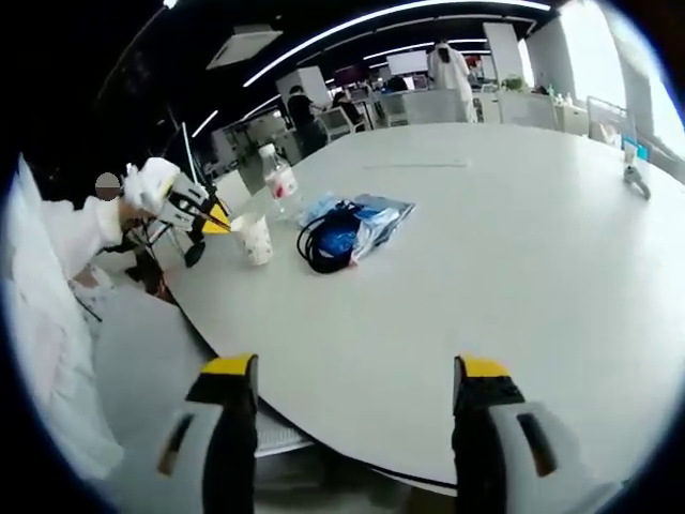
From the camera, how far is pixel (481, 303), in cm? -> 20.8 cm
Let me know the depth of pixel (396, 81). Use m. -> 2.271 m
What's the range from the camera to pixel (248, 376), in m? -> 0.082 m
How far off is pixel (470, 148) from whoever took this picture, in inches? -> 21.1 in
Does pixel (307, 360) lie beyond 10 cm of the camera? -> yes
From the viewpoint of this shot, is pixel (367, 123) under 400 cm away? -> yes
